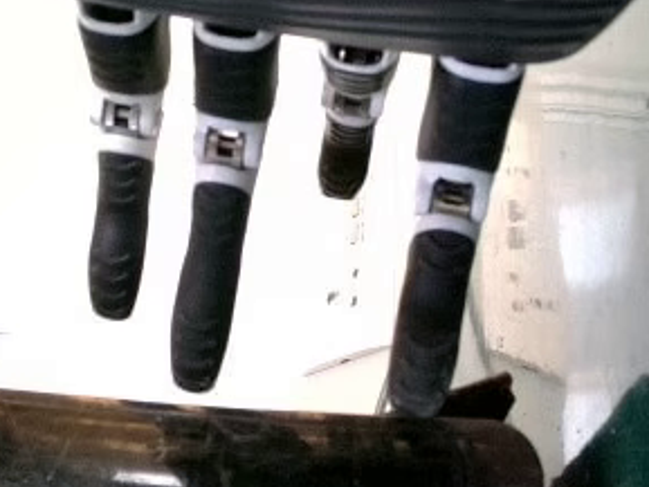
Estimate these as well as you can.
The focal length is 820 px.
Q1. I need the actual distance from the point at (120, 429) to the point at (205, 476), not the on-screen one. Round it.
A1. 1 cm

Q2. How far is the point at (84, 458) from where the picture was taken? Round it.
A2. 7 cm

Q3. Is the point at (205, 476) less than 5 cm from the camera?
A3. No

Q4. If I'm looking through this camera, how far away is the point at (200, 476)? Round it.
A4. 7 cm

Q5. Depth estimate for the point at (120, 429), please. Round it.
A5. 7 cm

Q6. I want to know how far the point at (108, 481) is from the camera. Round it.
A6. 7 cm

